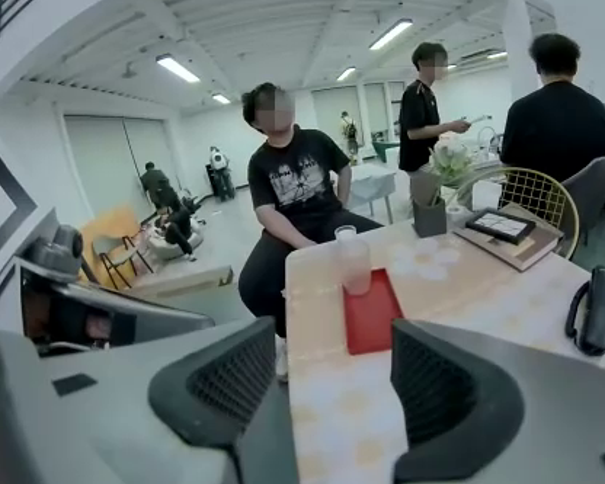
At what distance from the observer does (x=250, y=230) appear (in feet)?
11.121

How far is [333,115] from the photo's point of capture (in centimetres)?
429.3

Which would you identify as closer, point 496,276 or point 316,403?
point 316,403

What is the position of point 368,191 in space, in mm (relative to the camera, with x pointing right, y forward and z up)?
(639, 2016, 487)

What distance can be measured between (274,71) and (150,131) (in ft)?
9.458

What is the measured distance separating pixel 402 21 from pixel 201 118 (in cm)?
446.7

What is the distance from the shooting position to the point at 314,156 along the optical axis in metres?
0.997

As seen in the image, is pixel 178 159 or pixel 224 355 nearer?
pixel 224 355

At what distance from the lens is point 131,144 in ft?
11.009

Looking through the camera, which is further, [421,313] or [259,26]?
[259,26]

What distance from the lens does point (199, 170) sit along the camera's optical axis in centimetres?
478.7

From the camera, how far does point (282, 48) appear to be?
2.656 metres

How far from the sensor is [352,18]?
1997mm

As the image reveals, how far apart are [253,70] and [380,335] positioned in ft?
14.965

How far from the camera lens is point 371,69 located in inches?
149.96

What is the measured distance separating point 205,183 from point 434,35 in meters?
5.537

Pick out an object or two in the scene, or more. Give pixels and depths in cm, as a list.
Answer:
- plant pot (428,211): 52.4 cm
- cup (355,262): 40.6 cm
- tray (374,316): 38.6 cm

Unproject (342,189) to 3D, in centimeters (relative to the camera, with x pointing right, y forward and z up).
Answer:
(21.7, 116.3, 28.5)
